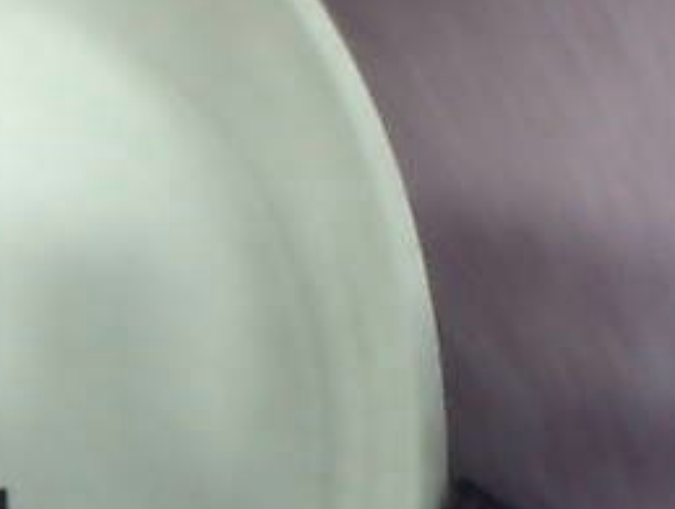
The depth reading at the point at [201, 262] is 18.3 cm.
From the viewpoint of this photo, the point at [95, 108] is 19.2 cm away.
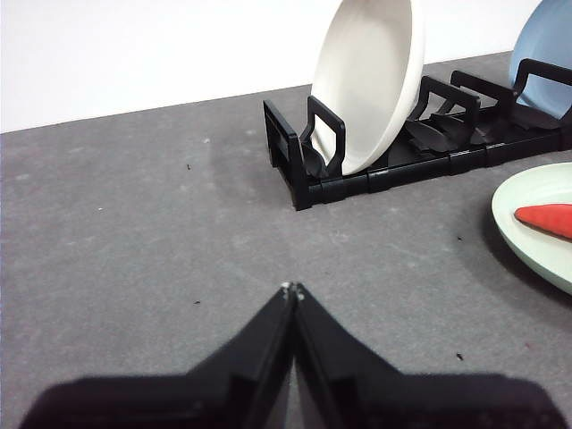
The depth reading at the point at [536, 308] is 27.5 cm.
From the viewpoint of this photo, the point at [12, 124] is 67.2 cm away.
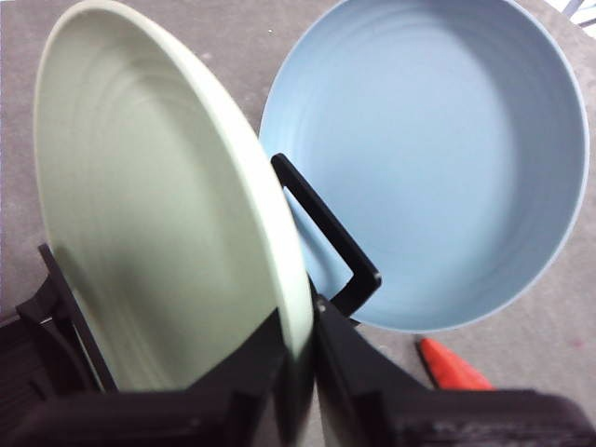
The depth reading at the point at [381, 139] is 27.5 cm.
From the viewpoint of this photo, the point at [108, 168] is 19.1 cm away.
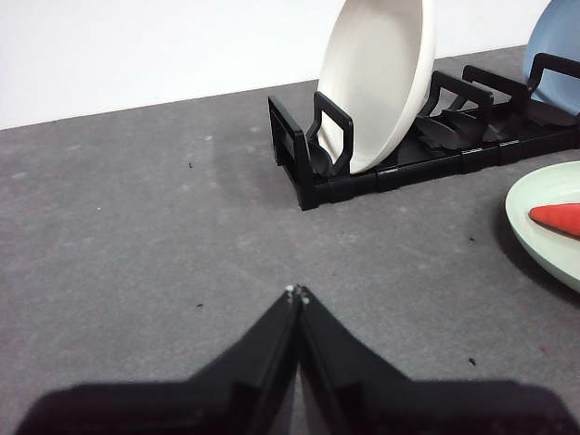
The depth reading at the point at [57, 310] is 31.7 cm.
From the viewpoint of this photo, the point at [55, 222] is 42.4 cm away.
